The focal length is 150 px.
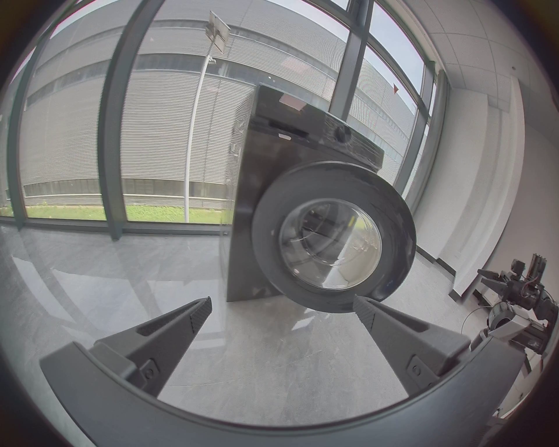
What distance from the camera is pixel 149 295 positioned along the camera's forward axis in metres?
0.532

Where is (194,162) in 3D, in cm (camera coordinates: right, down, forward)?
(-53.9, -39.3, 86.2)

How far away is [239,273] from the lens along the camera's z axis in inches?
22.21

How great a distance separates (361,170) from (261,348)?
2.299 feet

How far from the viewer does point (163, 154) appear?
29.60 inches

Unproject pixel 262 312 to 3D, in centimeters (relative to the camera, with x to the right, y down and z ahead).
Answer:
(-7.8, 42.6, 65.3)

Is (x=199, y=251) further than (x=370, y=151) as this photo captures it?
Yes

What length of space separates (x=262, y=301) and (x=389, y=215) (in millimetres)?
674

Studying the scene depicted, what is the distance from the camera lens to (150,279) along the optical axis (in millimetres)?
605

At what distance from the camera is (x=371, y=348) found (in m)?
0.551

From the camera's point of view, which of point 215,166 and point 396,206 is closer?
point 396,206

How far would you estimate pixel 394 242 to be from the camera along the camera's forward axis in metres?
0.320

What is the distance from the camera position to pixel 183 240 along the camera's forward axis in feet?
3.099

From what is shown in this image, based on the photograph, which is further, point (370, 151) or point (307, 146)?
point (370, 151)

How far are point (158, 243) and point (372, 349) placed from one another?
1.406 meters

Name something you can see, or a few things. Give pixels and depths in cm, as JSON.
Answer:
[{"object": "door", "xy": [332, 235], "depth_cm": 64.9}]

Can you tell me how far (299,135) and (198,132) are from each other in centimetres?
75.0

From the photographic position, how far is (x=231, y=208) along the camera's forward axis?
451 millimetres
